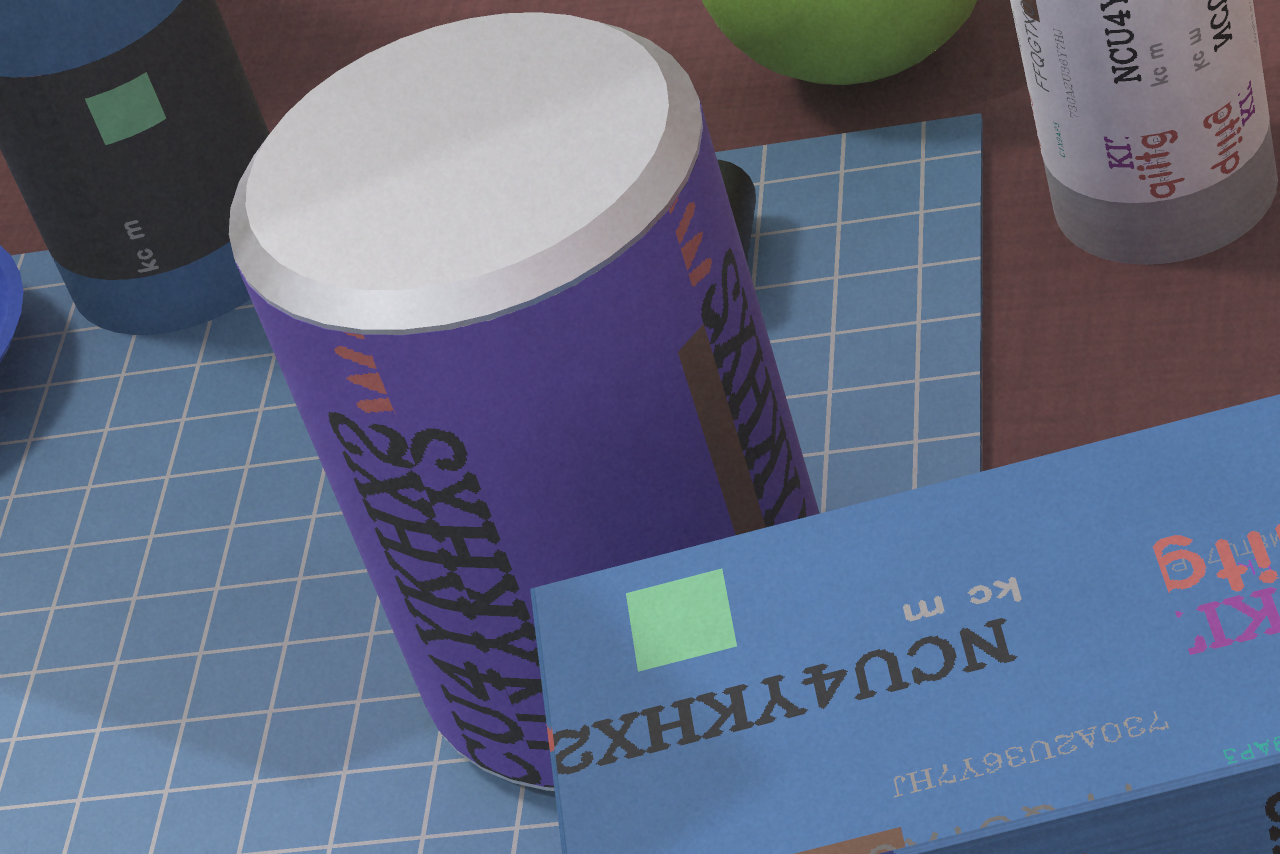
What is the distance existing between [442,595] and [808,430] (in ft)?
0.347

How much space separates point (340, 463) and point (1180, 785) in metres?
0.161

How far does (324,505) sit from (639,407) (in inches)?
5.44

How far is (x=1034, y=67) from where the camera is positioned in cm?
57.4

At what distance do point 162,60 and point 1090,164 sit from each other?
0.584 feet

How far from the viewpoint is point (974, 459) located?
0.559m

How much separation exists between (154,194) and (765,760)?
0.890ft

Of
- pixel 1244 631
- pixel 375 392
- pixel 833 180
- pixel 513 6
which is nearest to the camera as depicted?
pixel 1244 631

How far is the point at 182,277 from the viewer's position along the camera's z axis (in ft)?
2.085

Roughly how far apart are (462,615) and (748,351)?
0.200 feet

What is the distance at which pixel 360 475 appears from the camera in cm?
48.2

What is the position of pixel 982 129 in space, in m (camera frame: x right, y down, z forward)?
(0.068, -0.059, 0.631)

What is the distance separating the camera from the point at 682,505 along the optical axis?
483 mm

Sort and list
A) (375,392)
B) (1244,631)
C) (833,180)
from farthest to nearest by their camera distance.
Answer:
(833,180) → (375,392) → (1244,631)

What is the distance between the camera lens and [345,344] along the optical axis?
0.458m

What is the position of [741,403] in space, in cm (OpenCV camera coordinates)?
(1.6, -0.4, 48.7)

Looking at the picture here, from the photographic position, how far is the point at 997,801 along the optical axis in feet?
1.235

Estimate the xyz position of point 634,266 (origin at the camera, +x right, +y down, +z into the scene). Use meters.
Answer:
(-0.001, -0.023, 0.456)

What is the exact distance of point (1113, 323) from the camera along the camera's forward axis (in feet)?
1.903

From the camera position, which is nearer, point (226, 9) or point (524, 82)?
point (524, 82)

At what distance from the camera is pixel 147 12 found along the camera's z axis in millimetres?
602

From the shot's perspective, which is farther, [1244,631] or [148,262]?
[148,262]
